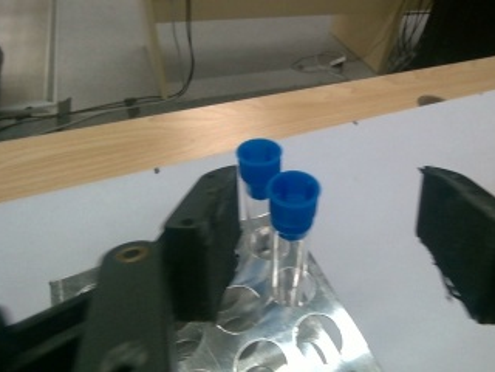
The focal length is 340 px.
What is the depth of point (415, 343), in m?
0.202
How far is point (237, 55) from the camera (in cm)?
186.9
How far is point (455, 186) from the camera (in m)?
0.087
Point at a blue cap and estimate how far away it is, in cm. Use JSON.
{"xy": [294, 188], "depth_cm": 10.8}
